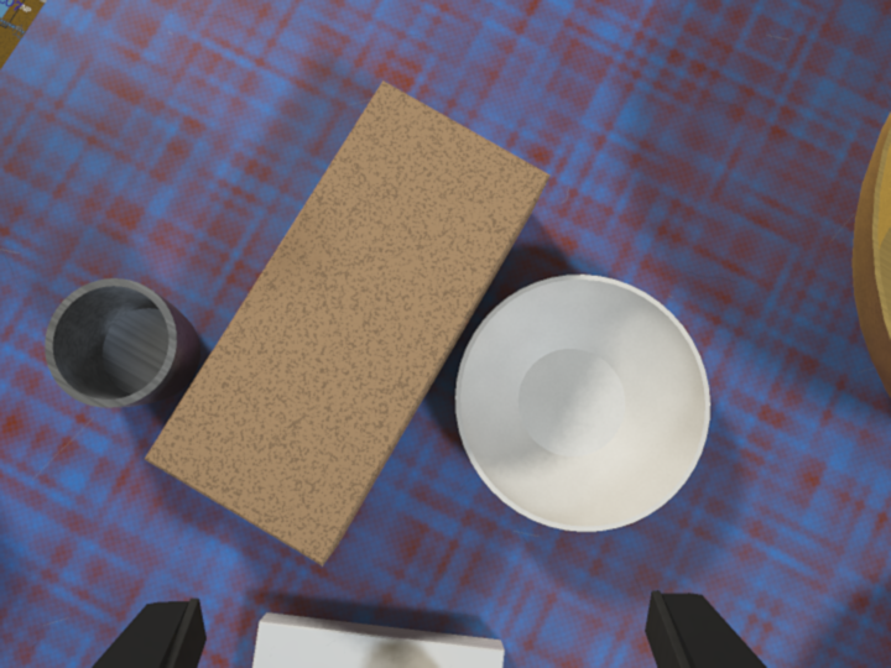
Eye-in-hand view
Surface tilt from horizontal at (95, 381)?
84°
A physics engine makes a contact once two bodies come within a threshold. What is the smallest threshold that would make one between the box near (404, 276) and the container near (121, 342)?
1.0cm
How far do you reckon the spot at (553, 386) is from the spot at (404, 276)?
7.2cm
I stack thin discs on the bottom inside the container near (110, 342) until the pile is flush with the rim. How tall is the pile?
2.9cm
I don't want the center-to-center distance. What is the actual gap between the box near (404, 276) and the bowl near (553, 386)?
0.4cm
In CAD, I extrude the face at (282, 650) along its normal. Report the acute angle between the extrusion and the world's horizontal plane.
90°
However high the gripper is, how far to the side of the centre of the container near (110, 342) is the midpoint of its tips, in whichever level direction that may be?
11.1cm
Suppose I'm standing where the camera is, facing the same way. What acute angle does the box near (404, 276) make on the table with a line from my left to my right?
60°
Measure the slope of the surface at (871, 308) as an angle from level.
74°
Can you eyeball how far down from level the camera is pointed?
83°
